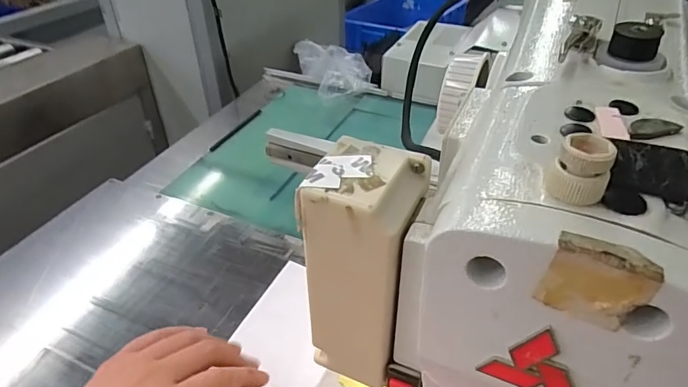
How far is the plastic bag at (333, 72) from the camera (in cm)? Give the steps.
Opposite edges: (295, 54), (370, 70)
True size ≈ 13.2 cm
Size in pixels = √((370 - 295)² + (70 - 54)²) = 77 px
Focal length ≈ 470 px
Depth = focal length × true size / size in pixels = 470 × 13.2 / 77 = 80.6 cm
